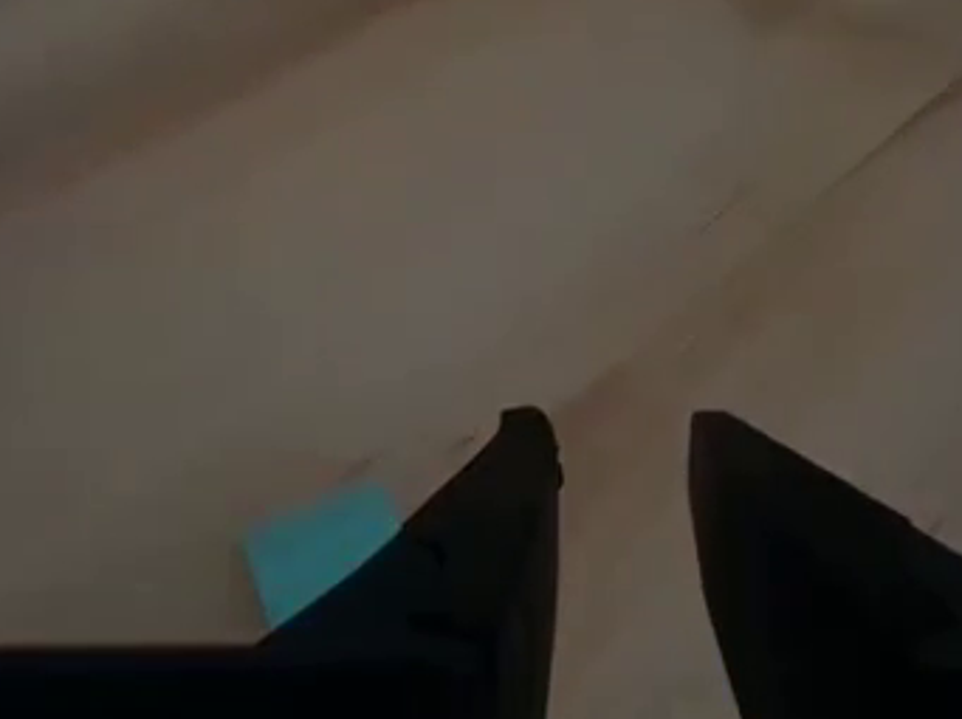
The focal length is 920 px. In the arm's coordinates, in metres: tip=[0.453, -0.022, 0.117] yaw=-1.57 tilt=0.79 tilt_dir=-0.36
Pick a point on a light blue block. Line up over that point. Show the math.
Light blue block: pixel (306, 548)
Going straight down, the gripper lands at: (432, 542)
Error right in the picture ≈ -0.028 m
Error up in the picture ≈ -0.002 m
Picture right, in the arm's axes = (cos(yaw), sin(yaw)) = (cos(-1.57), sin(-1.57)) = (0.001, -1.000)
Picture up, in the arm's axes = (-sin(yaw), cos(yaw)) = (1.000, 0.001)
Move = error right × picture right + error up × picture up = -0.028 × (0.001, -1.000) + (-0.002) × (1.000, 0.001) = (-0.002, 0.028) m
Target = tip + move = (0.453, -0.022) + (-0.002, 0.028) = (0.451, 0.006) m
Distance to move = √((-0.002)² + 0.028²) = 0.028 m
Lined up already (within 0.02 m)? 0.028 ≥ 0.02, so no
